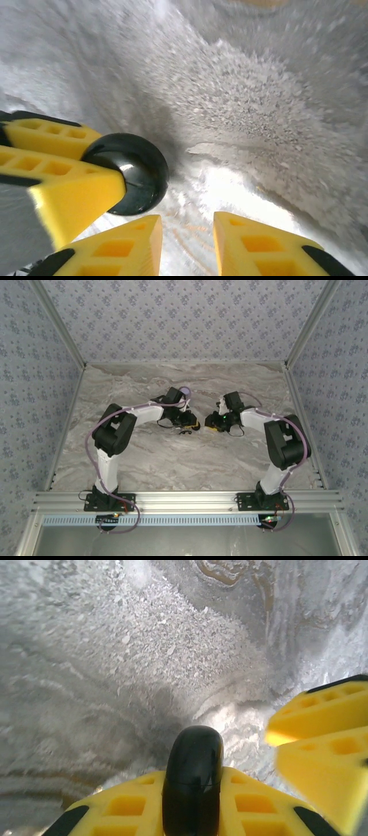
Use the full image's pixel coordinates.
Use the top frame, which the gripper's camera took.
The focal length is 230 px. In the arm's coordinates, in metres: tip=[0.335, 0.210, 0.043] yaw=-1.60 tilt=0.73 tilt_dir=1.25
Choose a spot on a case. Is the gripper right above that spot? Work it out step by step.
Case: pixel (135, 172)
Going straight down, the gripper lands at: (225, 196)
Error right in the picture ≈ -0.033 m
Error up in the picture ≈ 0.014 m
Picture right, in the arm's axes = (cos(yaw), sin(yaw)) = (cos(-1.60), sin(-1.60)) = (-0.029, -1.000)
Picture up, in the arm's axes = (-sin(yaw), cos(yaw)) = (1.000, -0.029)
Move = error right * picture right + error up * picture up = -0.033 * (-0.029, -1.000) + 0.014 * (1.000, -0.029) = (0.015, 0.033) m
Goal = tip + move = (0.335, 0.210) + (0.015, 0.033) = (0.350, 0.243) m
Length of the move = sqrt(0.015^2 + 0.033^2) = 0.036 m
Lined up (within 0.02 m)? 0.036 >= 0.02, so no
